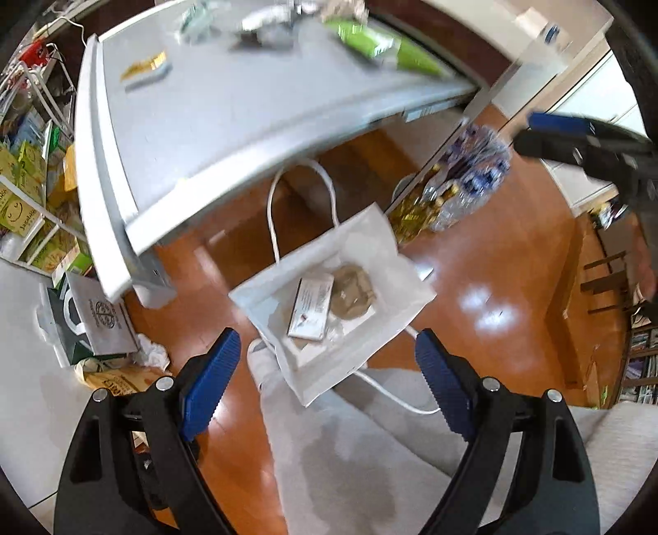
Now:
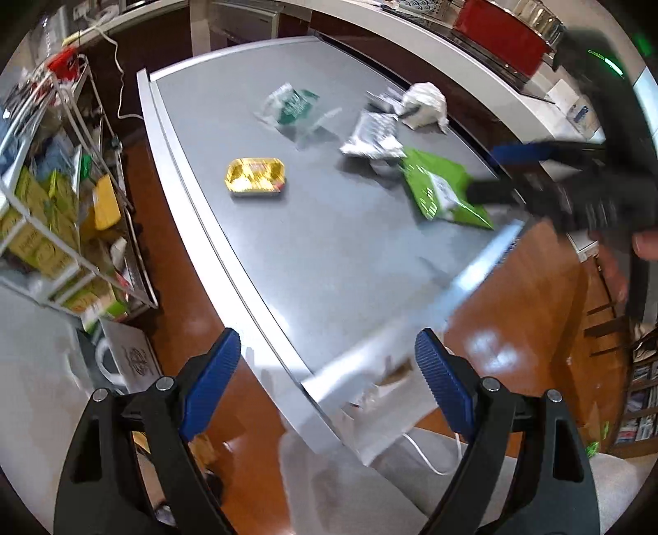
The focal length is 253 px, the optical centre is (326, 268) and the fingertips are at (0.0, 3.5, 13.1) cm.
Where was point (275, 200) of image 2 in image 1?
[159, 80]
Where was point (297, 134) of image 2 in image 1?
[191, 35]
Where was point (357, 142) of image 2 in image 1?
[243, 23]
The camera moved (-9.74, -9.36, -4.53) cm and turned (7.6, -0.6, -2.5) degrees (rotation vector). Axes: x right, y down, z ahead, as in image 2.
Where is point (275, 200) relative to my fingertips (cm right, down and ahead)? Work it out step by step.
In image 1: (159, 80)
Lens distortion: too large to triangulate
Depth ≈ 20.5 cm
Right of the camera ≈ -4.4 cm
Down from the camera ≈ -5.8 cm
From the fingertips = (right, down, depth) − fingertips = (-4.4, -5.8, 20.5) − (0.0, 3.5, 13.1) = (-4.4, -9.3, 7.4) cm
If I closed now, would that point be between the fingertips? no
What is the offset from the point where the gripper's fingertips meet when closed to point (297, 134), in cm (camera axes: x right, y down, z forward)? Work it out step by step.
In image 1: (191, 35)
Lens distortion: too large to triangulate
Depth ≈ 22.6 cm
Right of the camera ≈ -2.9 cm
Down from the camera ≈ -13.4 cm
From the fingertips = (right, down, depth) − fingertips = (-2.9, -13.4, 22.6) − (0.0, 3.5, 13.1) = (-2.9, -16.9, 9.5) cm
If I closed now, would that point be between the fingertips? no
